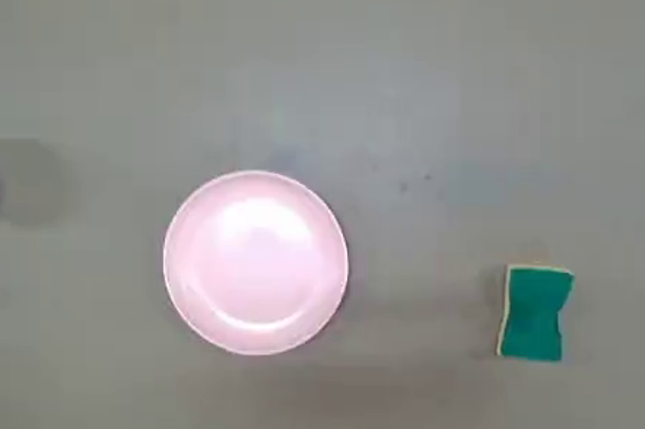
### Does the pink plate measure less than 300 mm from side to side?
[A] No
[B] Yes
B

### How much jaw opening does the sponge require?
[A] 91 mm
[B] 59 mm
B

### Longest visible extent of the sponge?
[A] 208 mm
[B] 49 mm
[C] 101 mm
C

